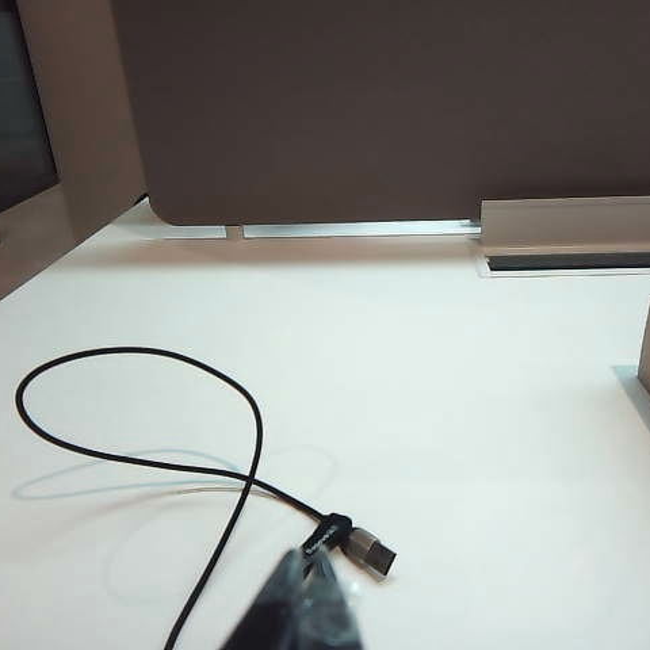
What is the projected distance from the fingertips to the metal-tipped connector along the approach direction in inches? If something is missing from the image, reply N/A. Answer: The metal-tipped connector: 6 inches.
